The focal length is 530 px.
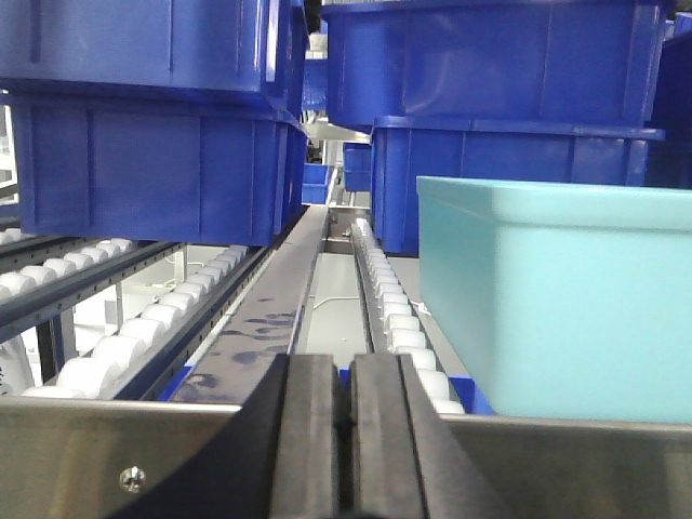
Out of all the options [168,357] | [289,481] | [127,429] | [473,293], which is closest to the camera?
[289,481]

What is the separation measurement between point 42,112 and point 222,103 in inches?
8.50

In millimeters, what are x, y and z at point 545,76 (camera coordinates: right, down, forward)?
(258, -195, 655)

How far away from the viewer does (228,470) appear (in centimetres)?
7.6

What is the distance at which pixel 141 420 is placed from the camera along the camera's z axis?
20.1 centimetres

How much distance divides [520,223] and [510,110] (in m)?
0.49

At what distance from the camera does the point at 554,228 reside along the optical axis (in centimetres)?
22.3

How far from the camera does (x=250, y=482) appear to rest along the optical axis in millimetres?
74

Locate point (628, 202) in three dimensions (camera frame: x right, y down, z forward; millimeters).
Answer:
(119, -13, 217)

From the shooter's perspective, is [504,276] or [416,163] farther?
[416,163]

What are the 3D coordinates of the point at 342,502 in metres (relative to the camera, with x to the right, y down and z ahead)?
(0.001, 0.040, 0.081)

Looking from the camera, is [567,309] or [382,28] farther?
[382,28]

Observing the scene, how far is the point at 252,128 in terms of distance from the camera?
2.123 feet

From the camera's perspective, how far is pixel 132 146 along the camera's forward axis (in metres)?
0.65

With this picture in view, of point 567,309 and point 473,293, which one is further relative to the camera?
point 473,293

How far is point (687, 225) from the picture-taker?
0.22 meters

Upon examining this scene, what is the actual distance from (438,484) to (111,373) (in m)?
0.26

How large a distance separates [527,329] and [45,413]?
0.641 feet

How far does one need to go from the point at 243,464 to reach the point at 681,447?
0.20m

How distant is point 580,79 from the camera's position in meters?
0.65

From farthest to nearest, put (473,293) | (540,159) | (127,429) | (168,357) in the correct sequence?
(540,159) > (168,357) > (473,293) > (127,429)

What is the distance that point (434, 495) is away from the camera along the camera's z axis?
7.4 cm

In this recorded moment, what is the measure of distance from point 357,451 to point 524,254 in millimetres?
166
